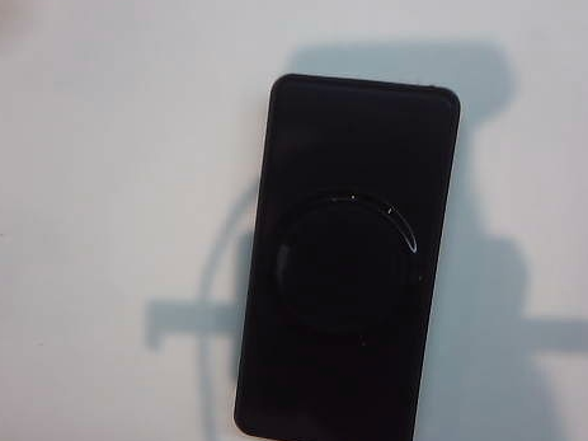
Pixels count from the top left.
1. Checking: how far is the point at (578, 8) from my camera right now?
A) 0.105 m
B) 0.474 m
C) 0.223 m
C)
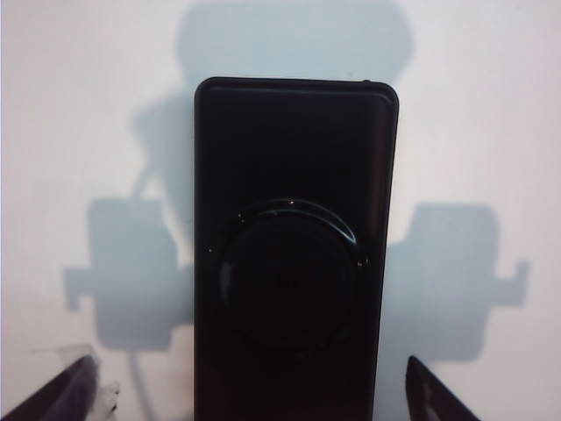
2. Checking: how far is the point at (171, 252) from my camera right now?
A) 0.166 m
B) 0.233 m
A)
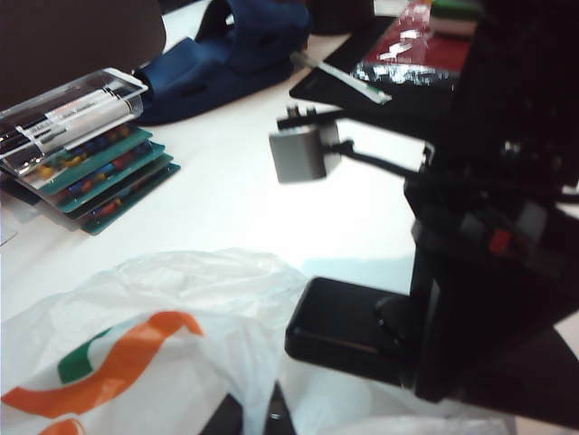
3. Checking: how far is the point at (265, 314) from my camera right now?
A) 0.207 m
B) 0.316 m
B)
